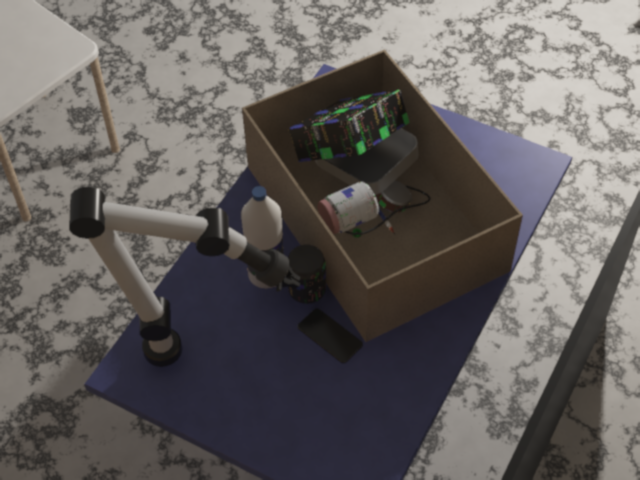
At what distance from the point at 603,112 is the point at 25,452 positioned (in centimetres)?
216.6

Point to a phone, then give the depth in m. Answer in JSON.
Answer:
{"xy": [330, 335], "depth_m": 2.572}

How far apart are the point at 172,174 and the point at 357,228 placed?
111.7 centimetres

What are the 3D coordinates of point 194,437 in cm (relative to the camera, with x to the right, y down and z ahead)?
(-27.1, 42.7, 243.5)

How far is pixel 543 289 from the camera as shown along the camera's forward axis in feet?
11.154

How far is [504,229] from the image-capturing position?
8.227 feet

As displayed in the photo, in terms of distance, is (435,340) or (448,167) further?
(448,167)

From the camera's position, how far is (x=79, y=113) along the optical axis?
385.2cm

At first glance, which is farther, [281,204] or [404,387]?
[281,204]

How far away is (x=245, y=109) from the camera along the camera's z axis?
106.37 inches

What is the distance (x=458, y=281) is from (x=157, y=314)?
2.263ft

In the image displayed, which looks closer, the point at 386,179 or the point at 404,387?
the point at 404,387

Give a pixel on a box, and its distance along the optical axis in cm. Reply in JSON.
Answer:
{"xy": [349, 126], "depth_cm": 259.0}

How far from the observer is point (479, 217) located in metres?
2.702

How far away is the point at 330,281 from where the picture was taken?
103.45 inches

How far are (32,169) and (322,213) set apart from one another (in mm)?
1484

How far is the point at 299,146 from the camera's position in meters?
2.701

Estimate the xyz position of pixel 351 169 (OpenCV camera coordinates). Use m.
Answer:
(0.078, -0.175, 2.802)

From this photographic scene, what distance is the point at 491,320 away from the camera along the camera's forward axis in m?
3.338
